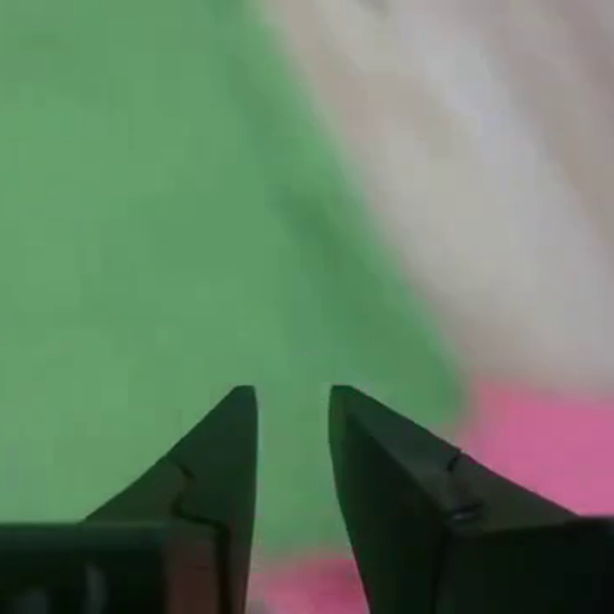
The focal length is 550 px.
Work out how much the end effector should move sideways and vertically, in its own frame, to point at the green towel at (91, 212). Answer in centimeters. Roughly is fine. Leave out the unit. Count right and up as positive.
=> -6, 2
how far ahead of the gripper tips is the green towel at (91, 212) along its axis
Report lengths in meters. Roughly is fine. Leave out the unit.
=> 0.09
